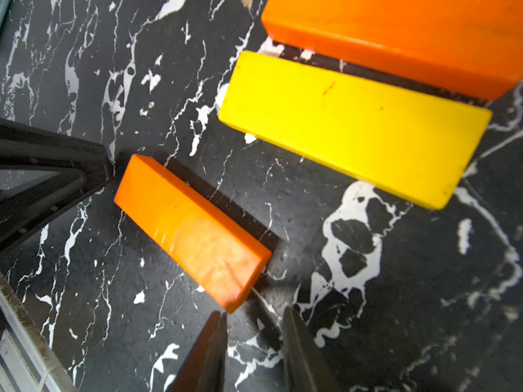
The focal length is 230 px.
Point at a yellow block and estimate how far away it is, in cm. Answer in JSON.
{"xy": [396, 137], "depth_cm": 7.2}
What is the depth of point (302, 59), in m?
0.102
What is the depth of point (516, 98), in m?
0.075
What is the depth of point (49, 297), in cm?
17.0
